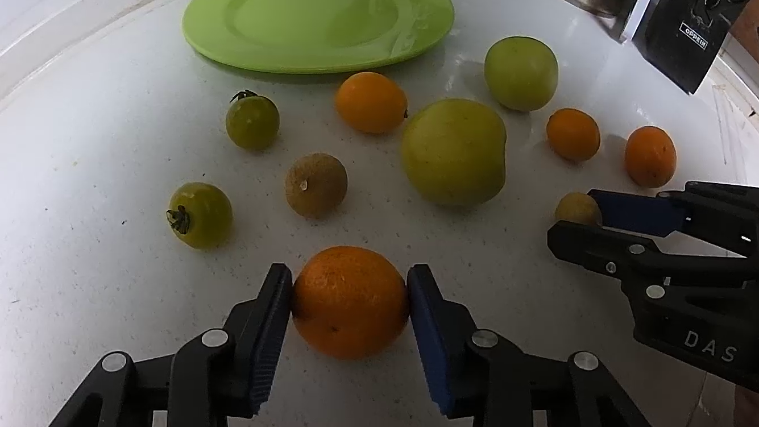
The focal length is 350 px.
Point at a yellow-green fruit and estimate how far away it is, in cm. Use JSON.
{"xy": [452, 148], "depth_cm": 13.2}
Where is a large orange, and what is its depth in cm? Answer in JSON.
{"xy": [351, 307], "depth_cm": 9.9}
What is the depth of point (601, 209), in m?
0.15
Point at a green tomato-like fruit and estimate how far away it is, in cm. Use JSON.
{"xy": [522, 69], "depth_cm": 17.6}
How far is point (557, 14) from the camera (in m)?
0.32
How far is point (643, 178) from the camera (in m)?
0.17
